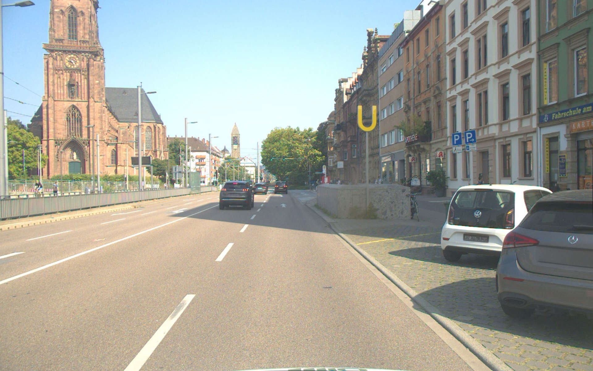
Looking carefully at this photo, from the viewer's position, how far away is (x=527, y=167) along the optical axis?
27994mm

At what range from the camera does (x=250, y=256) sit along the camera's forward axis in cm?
1025

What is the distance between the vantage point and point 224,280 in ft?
25.6

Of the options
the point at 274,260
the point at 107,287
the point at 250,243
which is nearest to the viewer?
the point at 107,287

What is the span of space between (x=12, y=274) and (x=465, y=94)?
33451 mm

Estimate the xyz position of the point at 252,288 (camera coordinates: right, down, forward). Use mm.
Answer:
(-700, 1459, 7191)

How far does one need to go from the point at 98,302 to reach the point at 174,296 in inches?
37.5

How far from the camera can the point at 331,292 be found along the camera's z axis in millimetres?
7004

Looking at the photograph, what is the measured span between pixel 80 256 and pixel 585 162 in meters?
23.1

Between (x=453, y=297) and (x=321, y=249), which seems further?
(x=321, y=249)

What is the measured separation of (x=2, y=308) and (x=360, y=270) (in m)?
5.40

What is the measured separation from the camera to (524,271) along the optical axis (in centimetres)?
504

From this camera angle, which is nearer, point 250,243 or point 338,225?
point 250,243

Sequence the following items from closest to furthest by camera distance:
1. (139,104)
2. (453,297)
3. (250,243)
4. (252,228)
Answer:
1. (453,297)
2. (250,243)
3. (252,228)
4. (139,104)

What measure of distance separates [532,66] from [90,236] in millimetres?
23352

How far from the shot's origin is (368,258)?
10.2 metres

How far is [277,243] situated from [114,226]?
8.70m

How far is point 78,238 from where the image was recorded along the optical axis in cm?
1424

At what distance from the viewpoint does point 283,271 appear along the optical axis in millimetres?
8622

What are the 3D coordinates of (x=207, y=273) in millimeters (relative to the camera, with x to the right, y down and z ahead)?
(-1602, 1473, 8491)

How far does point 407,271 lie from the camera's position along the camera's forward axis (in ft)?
28.2

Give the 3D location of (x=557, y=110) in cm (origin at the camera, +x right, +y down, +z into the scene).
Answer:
(1250, -333, 2431)

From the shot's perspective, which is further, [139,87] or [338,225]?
[139,87]
